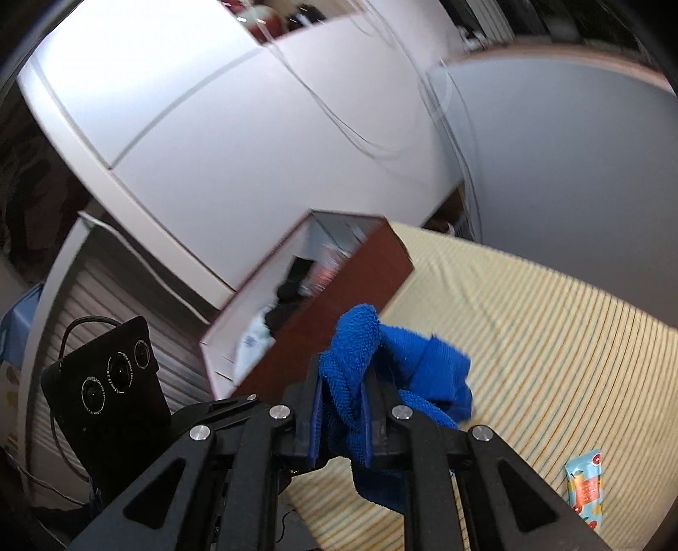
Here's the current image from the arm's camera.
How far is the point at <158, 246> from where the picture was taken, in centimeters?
32.2 centimeters
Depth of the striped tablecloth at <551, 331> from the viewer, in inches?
7.9 inches
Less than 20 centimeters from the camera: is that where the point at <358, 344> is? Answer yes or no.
yes
